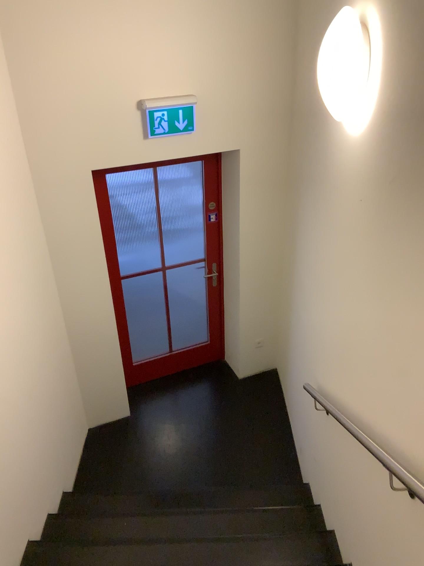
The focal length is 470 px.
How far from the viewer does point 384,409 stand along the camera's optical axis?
66.4 inches

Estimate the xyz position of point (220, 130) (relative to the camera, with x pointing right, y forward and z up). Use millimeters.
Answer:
(65, 3156, 981)

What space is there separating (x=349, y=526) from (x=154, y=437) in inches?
75.1

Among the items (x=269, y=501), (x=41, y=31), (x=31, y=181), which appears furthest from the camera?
(x=269, y=501)

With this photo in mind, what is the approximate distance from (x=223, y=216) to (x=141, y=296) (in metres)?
0.95

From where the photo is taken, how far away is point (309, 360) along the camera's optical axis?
295cm

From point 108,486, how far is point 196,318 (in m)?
1.63

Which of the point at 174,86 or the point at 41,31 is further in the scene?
the point at 174,86

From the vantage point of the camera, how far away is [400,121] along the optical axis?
1473mm

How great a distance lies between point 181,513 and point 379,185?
2.21 m

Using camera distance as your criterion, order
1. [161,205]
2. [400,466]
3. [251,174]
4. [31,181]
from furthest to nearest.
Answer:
[161,205] → [251,174] → [31,181] → [400,466]

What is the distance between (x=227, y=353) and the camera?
432cm

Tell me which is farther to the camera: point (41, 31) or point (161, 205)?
point (161, 205)

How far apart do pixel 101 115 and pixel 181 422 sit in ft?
8.05

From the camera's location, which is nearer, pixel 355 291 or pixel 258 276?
pixel 355 291

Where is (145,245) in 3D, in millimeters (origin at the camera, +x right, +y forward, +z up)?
(-524, 3771, 252)

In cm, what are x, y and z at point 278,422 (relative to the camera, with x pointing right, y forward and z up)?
(55, 387, -119)

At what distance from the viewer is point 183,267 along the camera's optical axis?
4031 mm

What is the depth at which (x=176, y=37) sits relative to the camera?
9.11 feet

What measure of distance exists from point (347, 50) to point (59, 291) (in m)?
2.29

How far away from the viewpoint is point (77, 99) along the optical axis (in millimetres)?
2703

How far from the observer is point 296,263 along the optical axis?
10.8ft

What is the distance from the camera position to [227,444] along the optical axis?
3.65 metres
